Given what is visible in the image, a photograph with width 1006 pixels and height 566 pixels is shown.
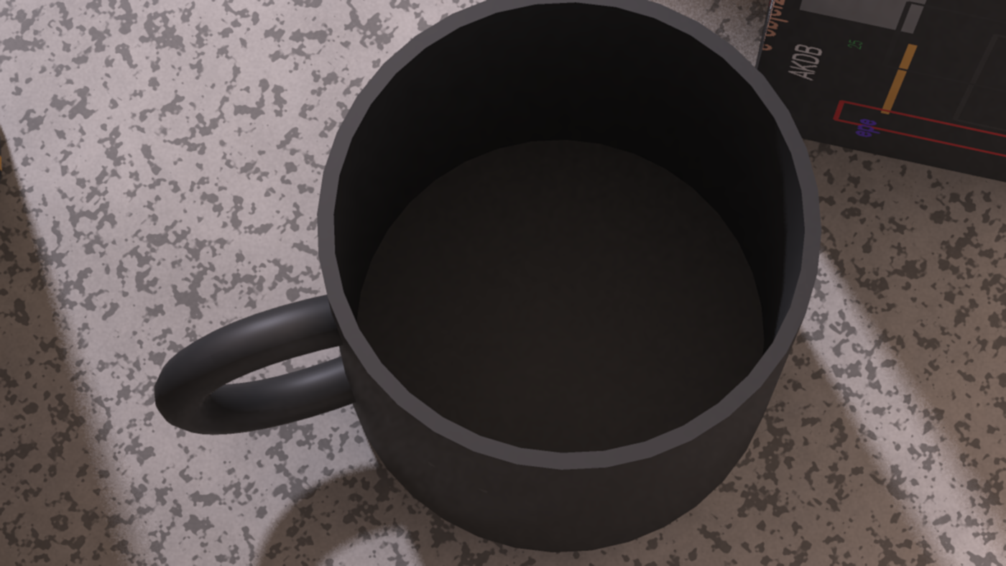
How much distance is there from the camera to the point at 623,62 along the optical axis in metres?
0.527

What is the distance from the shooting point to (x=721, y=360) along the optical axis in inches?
22.18

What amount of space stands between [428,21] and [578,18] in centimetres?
8.6

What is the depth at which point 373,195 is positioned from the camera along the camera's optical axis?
53.8 cm

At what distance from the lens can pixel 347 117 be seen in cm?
49.4

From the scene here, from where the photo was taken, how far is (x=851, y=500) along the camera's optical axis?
55.9 cm

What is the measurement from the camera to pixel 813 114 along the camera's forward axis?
565mm

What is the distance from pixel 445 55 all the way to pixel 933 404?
0.134m

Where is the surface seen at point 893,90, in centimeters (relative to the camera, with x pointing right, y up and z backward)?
(7.8, 3.8, -54.2)

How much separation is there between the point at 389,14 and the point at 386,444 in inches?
4.19

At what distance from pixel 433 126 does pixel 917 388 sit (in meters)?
0.116

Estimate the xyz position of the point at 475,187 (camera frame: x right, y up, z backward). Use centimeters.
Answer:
(-0.6, 2.0, -57.4)

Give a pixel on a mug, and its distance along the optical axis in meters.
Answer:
[542,274], 0.568 meters

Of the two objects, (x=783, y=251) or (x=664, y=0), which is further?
(x=664, y=0)

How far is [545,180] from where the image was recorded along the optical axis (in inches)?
22.60

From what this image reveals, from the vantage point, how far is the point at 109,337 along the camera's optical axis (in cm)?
56.9

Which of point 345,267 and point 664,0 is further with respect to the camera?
point 664,0

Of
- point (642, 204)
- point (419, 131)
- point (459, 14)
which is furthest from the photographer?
point (642, 204)
